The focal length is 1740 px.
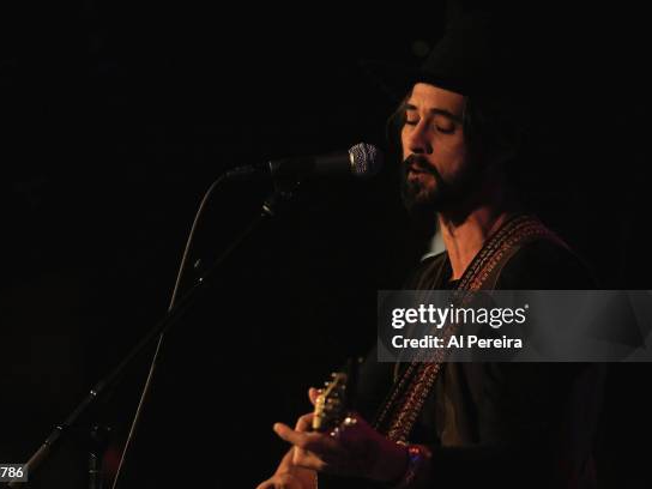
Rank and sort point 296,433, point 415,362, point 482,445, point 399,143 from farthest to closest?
point 399,143
point 415,362
point 482,445
point 296,433

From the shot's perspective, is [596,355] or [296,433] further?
[596,355]

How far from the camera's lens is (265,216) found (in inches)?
183

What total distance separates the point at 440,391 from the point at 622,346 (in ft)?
2.92

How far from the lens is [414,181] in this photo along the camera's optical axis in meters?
5.58

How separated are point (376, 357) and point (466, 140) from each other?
942mm

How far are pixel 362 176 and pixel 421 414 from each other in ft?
2.92

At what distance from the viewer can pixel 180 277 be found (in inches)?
184

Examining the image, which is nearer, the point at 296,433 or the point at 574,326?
the point at 296,433

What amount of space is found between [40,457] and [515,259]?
1.65 meters

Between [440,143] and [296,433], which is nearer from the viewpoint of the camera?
[296,433]

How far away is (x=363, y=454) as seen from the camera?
404 centimetres

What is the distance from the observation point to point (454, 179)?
5.48 metres

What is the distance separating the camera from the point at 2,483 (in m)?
7.34

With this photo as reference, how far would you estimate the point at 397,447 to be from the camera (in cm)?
432

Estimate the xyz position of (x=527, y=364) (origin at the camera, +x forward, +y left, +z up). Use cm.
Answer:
(481, -56, -33)

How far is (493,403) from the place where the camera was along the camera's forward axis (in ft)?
15.7

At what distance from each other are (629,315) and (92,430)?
2472 millimetres

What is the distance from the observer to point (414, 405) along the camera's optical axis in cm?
532

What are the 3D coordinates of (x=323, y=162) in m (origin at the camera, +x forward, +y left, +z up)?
(4.81, 0.01, 0.23)

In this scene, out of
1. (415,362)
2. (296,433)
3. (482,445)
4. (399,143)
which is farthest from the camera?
(399,143)

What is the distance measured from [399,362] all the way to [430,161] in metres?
0.68

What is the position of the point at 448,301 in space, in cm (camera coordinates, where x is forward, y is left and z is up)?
(563, -40, -18)
